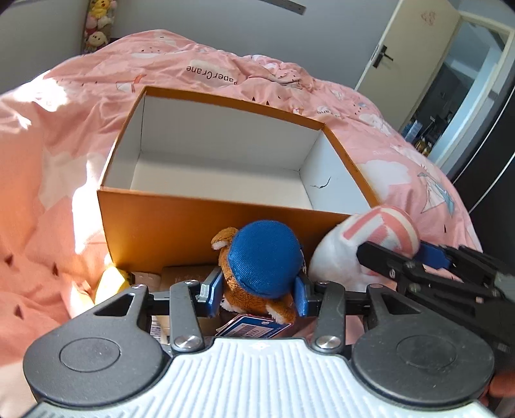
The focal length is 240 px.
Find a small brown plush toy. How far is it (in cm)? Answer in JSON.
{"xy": [247, 286], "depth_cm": 12.4}
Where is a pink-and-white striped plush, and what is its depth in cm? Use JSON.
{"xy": [385, 225], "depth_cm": 16.3}
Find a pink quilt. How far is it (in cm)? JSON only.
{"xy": [56, 272], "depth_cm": 18.6}
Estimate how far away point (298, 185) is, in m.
0.426
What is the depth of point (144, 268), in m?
0.225
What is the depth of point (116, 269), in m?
0.211
